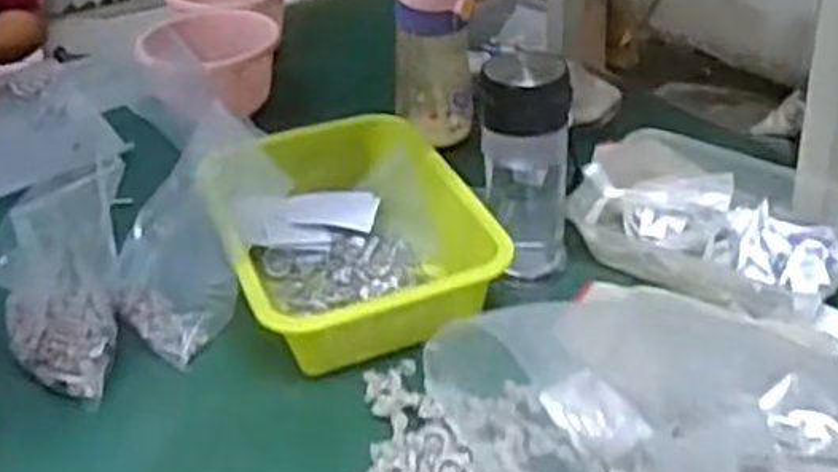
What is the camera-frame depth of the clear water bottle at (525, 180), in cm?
77.4
